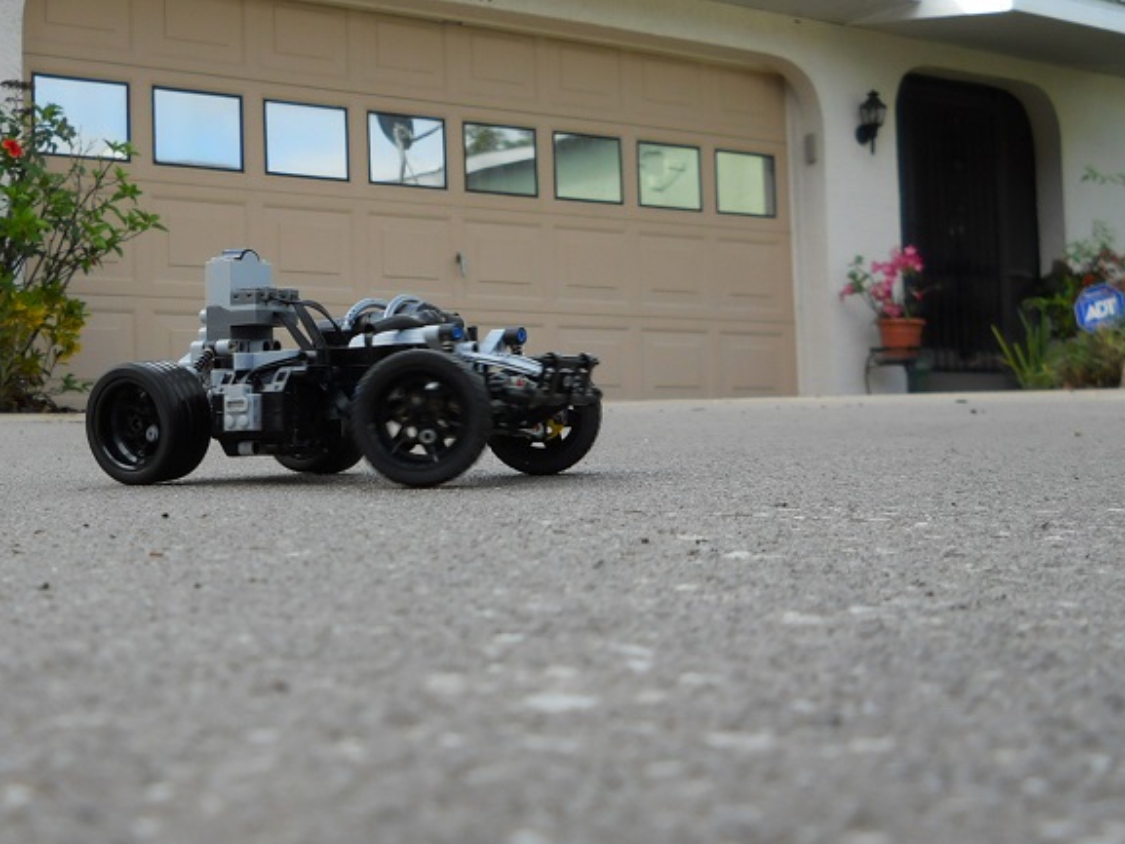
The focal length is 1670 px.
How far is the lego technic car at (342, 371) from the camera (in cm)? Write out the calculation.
Edge pixels: (90, 389), (602, 395)
Physical size ≈ 23.8 cm
Apparent size = √((602 − 90)² + (395 − 389)²) = 512 px
Distance from the camera = focal length × physical size / apparent size = 1670 × 23.8 / 512 = 77.6 cm
